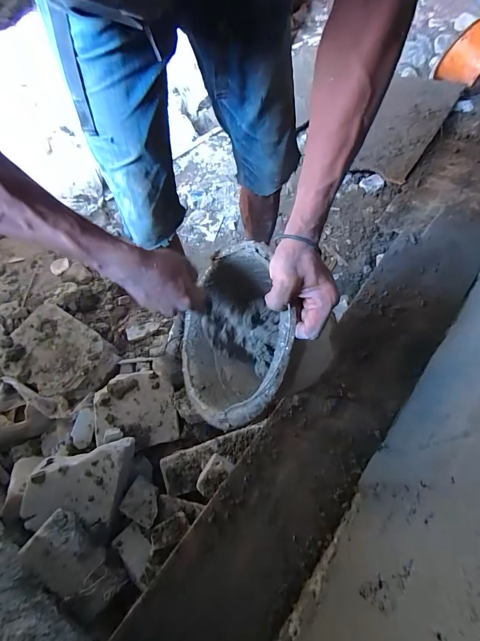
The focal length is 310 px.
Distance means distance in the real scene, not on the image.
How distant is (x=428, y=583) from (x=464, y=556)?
0.150 feet

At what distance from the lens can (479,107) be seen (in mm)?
1254

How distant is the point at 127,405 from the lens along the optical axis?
2.595 feet

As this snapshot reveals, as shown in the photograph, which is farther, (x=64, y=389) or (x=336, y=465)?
(x=64, y=389)

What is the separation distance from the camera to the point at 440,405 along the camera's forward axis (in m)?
0.426

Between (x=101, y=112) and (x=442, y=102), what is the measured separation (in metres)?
1.384

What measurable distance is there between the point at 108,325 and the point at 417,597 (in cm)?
95.8

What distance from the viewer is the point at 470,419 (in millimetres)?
343

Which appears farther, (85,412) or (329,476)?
(85,412)

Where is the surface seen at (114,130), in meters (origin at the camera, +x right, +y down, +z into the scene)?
(-0.182, -0.277, 0.458)

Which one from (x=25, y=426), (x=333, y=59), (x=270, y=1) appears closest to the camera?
(x=333, y=59)

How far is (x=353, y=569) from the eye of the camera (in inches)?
14.63

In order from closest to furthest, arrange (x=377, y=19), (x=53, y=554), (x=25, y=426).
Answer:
(x=377, y=19) → (x=53, y=554) → (x=25, y=426)

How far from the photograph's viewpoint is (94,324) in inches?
39.41

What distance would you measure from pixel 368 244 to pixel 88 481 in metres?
1.046

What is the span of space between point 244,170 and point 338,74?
0.336 m

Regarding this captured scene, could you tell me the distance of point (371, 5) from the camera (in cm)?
27.1

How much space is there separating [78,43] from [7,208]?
0.878 feet

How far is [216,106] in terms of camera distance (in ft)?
1.827

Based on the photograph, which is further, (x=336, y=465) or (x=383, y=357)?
(x=383, y=357)

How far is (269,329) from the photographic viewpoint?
510 mm

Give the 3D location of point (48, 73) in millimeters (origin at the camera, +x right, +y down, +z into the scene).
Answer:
(-689, -887, 1132)

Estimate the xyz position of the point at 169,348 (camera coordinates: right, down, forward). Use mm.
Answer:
(-192, 75, 852)
